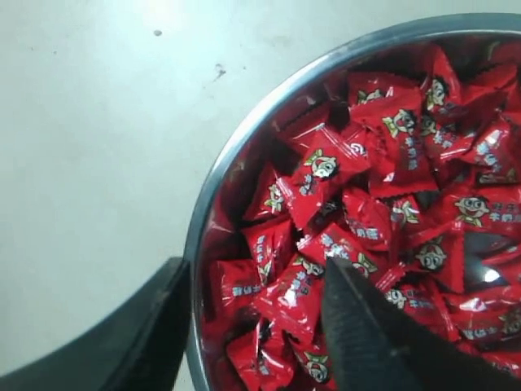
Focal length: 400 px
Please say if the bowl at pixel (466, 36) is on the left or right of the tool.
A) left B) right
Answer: B
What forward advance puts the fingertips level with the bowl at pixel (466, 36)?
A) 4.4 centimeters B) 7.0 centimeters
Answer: B
